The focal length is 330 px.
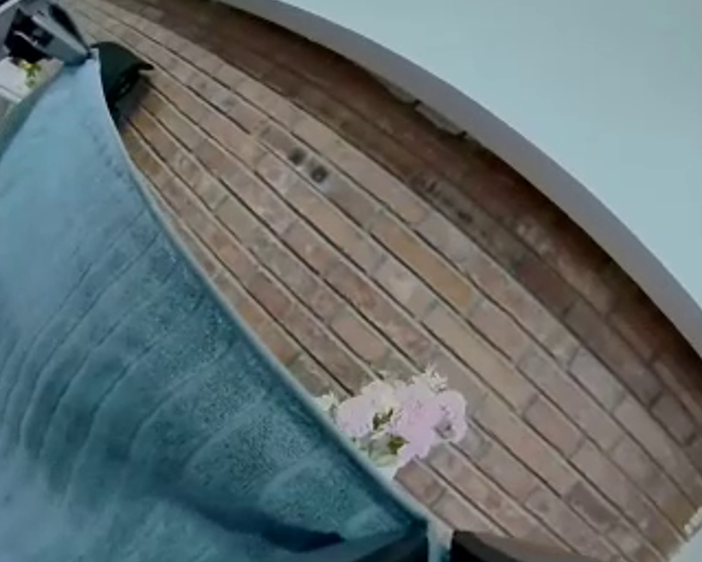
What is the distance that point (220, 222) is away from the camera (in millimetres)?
749

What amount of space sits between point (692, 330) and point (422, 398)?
1.551 ft

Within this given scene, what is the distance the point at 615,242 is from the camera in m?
0.422

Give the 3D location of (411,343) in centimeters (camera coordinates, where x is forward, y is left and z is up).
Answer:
(56.7, -10.3, -10.8)

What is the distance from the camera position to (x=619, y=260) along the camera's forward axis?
1.442 ft

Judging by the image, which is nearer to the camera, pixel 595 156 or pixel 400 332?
pixel 595 156

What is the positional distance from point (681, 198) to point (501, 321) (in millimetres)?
366

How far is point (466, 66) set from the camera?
20.27 inches

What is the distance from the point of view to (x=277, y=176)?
73.2 cm

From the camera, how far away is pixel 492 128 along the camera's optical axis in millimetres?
509

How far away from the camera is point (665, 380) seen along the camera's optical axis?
40.6 cm

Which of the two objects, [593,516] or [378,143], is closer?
[593,516]

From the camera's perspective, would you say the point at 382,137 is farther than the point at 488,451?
Yes

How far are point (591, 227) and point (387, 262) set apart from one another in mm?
359

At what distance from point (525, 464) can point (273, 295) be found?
57.2cm

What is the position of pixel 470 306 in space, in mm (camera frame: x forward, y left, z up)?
(552, -206, -39)

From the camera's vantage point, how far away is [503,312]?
0.532 metres

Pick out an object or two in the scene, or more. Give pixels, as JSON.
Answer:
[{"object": "towel", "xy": [106, 367]}]
